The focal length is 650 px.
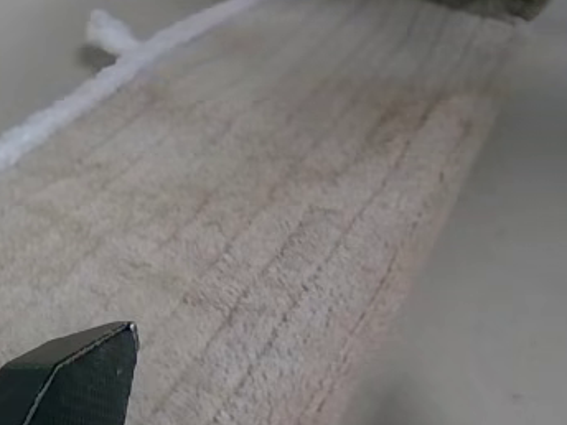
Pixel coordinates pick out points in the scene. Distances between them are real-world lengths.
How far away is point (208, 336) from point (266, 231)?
0.037m

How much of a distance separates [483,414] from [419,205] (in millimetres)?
67

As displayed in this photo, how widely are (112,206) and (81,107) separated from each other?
51 millimetres

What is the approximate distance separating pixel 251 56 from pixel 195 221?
0.097m

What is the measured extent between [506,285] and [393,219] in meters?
0.034

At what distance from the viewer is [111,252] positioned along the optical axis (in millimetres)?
150

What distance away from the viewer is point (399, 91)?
235 millimetres

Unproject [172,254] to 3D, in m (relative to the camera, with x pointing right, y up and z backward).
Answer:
(-0.026, -0.010, -0.152)

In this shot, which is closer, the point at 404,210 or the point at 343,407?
the point at 343,407

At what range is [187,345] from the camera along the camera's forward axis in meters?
0.131

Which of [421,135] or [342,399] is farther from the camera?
[421,135]

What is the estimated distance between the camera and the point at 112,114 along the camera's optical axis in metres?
0.198

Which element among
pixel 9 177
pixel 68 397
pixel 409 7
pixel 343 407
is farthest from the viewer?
pixel 409 7

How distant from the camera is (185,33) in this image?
250mm

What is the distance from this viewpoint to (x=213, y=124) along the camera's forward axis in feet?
0.653

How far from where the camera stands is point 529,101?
0.797ft

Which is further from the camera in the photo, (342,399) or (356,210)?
(356,210)

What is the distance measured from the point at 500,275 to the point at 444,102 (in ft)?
0.282

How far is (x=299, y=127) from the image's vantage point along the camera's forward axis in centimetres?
20.4

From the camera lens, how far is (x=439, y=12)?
30.1 centimetres

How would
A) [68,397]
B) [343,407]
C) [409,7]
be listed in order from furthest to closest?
[409,7] → [343,407] → [68,397]

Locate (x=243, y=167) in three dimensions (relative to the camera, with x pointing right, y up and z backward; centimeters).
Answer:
(-1.1, 1.2, -18.3)

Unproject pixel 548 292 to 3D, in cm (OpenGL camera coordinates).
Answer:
(6.8, -2.1, -16.4)
